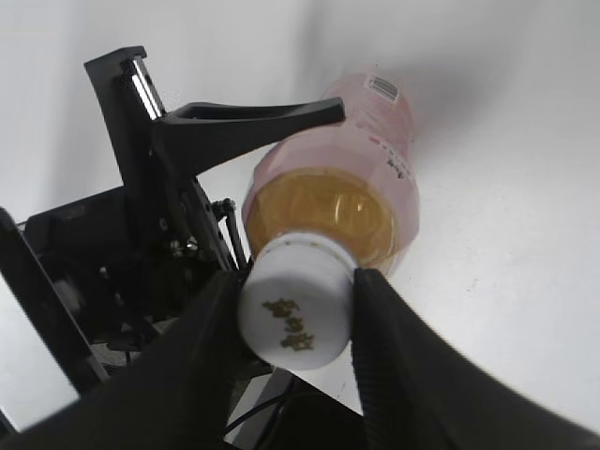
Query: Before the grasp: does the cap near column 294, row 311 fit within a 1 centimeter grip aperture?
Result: No
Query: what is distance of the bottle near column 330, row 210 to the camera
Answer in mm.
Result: 143 millimeters
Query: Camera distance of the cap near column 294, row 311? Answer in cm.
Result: 10.9 centimeters
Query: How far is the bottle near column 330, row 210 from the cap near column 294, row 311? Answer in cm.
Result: 4.3 centimeters
